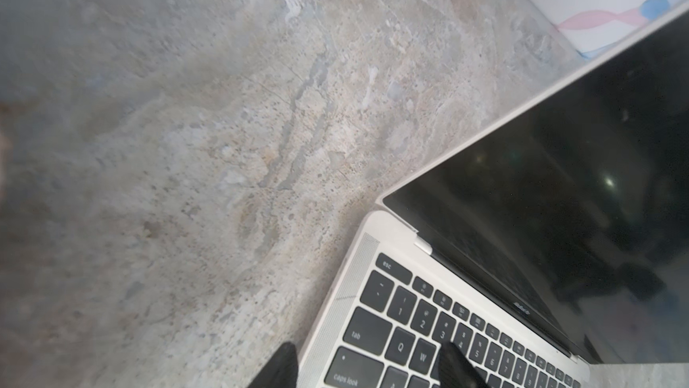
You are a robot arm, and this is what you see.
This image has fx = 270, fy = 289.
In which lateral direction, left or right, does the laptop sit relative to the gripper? With the gripper as reference, the laptop sits to the right.
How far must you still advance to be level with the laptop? Counting only the direction the gripper points, the laptop is ahead of the jaw tips by 5.3 centimetres.
